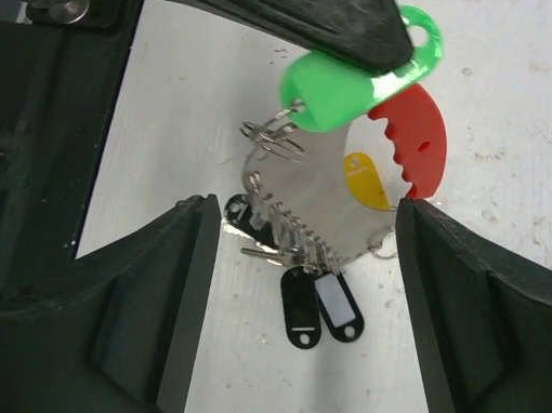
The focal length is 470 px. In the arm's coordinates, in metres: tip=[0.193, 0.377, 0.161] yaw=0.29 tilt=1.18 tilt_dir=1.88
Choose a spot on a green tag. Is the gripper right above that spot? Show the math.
Green tag: at (339, 93)
Where the gripper would land: (316, 254)
Error right in the image ≈ 0.010 m
Error up in the image ≈ 0.026 m
Image right, in the arm's axes = (cos(yaw), sin(yaw)) = (cos(0.29), sin(0.29)) = (0.958, 0.286)
Image up, in the arm's axes = (-sin(yaw), cos(yaw)) = (-0.286, 0.958)
Move = error right * image right + error up * image up = 0.010 * (0.958, 0.286) + 0.026 * (-0.286, 0.958) = (0.002, 0.028) m
Goal = tip + move = (0.193, 0.377) + (0.002, 0.028) = (0.195, 0.405) m
Length of the move = sqrt(0.002^2 + 0.028^2) = 0.028 m
Lined up (within 0.02 m)? 0.028 >= 0.02, so no
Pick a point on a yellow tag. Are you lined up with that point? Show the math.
Yellow tag: at (364, 183)
Where the gripper would land: (316, 254)
Error right in the image ≈ 0.030 m
Error up in the image ≈ 0.044 m
Image right, in the arm's axes = (cos(yaw), sin(yaw)) = (cos(0.29), sin(0.29)) = (0.958, 0.286)
Image up, in the arm's axes = (-sin(yaw), cos(yaw)) = (-0.286, 0.958)
Move = error right * image right + error up * image up = 0.030 * (0.958, 0.286) + 0.044 * (-0.286, 0.958) = (0.016, 0.051) m
Goal = tip + move = (0.193, 0.377) + (0.016, 0.051) = (0.209, 0.428) m
Length of the move = sqrt(0.016^2 + 0.051^2) = 0.053 m
Lined up (within 0.02 m)? 0.053 >= 0.02, so no
